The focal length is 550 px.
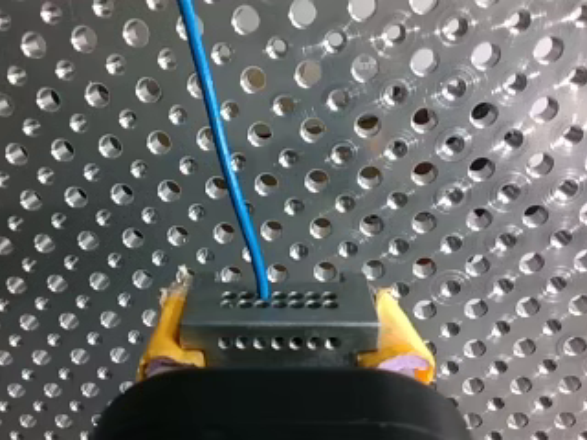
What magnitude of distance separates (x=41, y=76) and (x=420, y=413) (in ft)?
0.625

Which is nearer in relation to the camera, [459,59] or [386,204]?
[459,59]

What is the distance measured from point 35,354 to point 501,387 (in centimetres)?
21.8

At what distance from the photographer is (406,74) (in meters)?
0.197

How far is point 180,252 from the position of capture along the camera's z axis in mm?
233

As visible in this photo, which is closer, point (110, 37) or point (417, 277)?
point (110, 37)

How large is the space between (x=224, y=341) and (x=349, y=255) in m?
0.119

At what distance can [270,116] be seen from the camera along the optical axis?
8.15 inches

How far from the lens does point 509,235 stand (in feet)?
0.717

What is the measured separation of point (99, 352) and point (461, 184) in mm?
180

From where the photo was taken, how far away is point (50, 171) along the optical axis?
226 millimetres

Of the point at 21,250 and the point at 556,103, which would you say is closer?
the point at 556,103

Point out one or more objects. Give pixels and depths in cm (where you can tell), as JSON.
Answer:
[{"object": "dark connector", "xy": [279, 321], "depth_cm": 11.2}, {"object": "perforated table", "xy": [474, 184], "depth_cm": 21.1}, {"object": "thin blue cable", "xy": [222, 154]}]

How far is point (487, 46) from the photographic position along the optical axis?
0.192 m

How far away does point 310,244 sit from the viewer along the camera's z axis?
227mm

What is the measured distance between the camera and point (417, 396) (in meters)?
0.081

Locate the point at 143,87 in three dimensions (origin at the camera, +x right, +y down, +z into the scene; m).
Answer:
(-0.057, -0.050, 0.209)

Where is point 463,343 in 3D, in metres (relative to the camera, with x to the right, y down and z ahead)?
(0.073, 0.053, 0.239)
